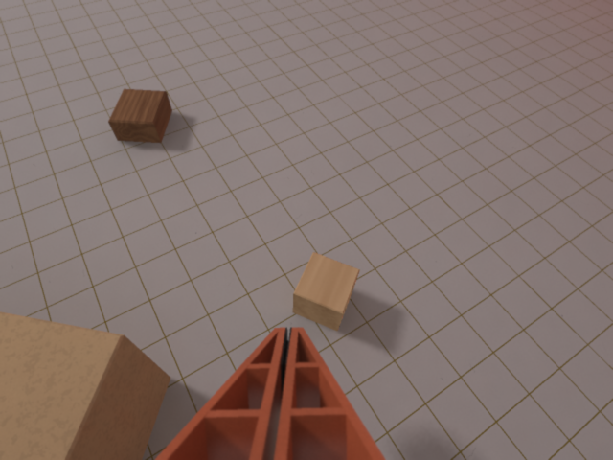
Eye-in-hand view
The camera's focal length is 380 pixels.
(1) Sideways, where's the block near (141,116) compared to the fingertips?
Solution: left 4.2 inches
(2) Distance and direction, both horizontal and vertical, from the gripper's aim to the block near (325,290)?
Solution: right 0.6 inches and up 0.3 inches
(3) Approach-axis distance from fingertips to the block near (325,290), please.
Solution: about 1.7 inches
(4) Measure the gap from the fingertips to the point at (86,260).
Solution: about 5.6 inches
(5) I need to know whether the point at (395,205) is less than 8.7 inches from the hand's fingertips. Answer yes or no.
Solution: yes
(6) From the end effector's own viewpoint, up or down to point at the block near (141,116)?
Solution: up
(7) The gripper must shift which way to line up with the point at (105,195), left or right?
Solution: left
